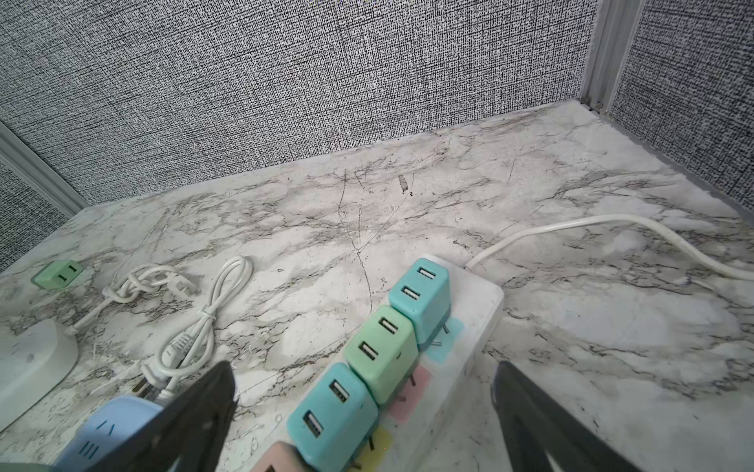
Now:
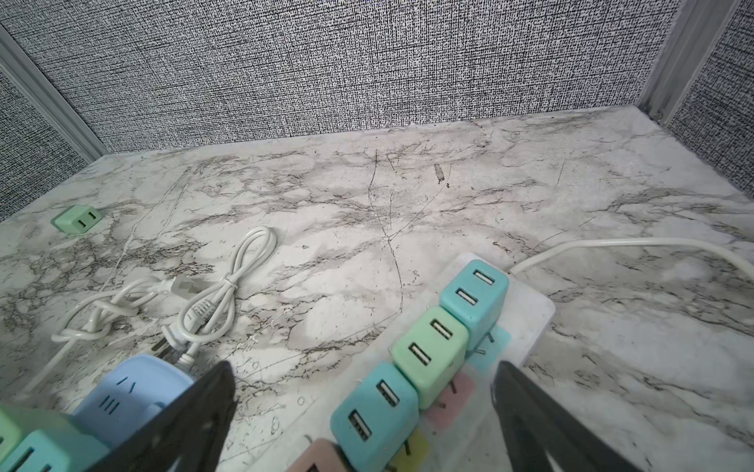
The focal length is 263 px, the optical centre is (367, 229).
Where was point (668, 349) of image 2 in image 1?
[610, 317]
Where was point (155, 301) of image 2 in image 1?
[136, 344]
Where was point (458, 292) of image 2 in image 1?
[404, 289]
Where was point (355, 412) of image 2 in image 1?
[309, 412]
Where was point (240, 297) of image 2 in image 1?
[219, 328]
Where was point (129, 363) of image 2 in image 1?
[108, 406]
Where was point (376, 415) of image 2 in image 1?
[328, 412]
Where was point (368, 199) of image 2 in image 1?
[339, 216]
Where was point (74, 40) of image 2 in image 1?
[47, 103]
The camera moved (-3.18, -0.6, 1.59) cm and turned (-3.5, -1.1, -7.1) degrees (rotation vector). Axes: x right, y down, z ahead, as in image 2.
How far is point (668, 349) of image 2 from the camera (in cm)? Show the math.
In image 1: (610, 317)
Lens distortion: small
Without the rotation = (610, 317) rotated by (3.5, 1.1, 7.1) degrees = (602, 330)
Disparity in x = 602 - 668 = -66 px
Pixels from centre = 602 - 367 = 235 px
Depth = (focal length · move right - pixels from centre · move ahead) / disparity = (263 · (-3.18) - 235 · 1.59) / (-66) = (-836.34 - 373.65) / (-66) = -1209.99 / (-66) = 18.3 cm
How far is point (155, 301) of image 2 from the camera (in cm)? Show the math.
In image 1: (136, 344)
Lens distortion: small, but non-square pixels can throw off triangulation
Depth by eye ≈ 31.0 cm
